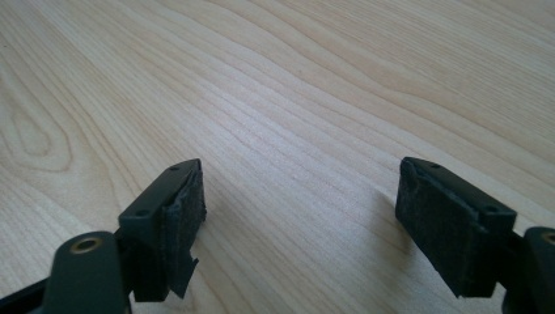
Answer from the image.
Could you estimate how far the spot at 249,115 is from the camera? Measure in cm. A rough figure will do. Leave out the unit.
13
Could you estimate how far the spot at 128,87 is from the camera? Measure in cm. A rough figure will do. Leave out the unit.
14
Could you estimate how far the spot at 81,203 is from the camera? Measure in cm. A rough figure will do. Leave out the unit.
11
Could you estimate how far the spot at 66,13 is from the camera? Measure in cm. A rough figure will do. Leave out the unit.
16
Could you estimate how far the spot at 505,87 is from the camera? Measure in cm. A rough figure will do. Leave out the unit.
14
Could you estimate how far the spot at 448,223 is from the camera? Measure in cm. A rough figure will do. Leave out the unit.
7
distance from camera to the spot at 361,21? Measure in cm. A rough figure will do. Leave out the unit.
17
What is the direct line distance between the spot at 505,87 and the spot at 361,21? Measure in cm. A rough figure will do. Leave out the unit.
8
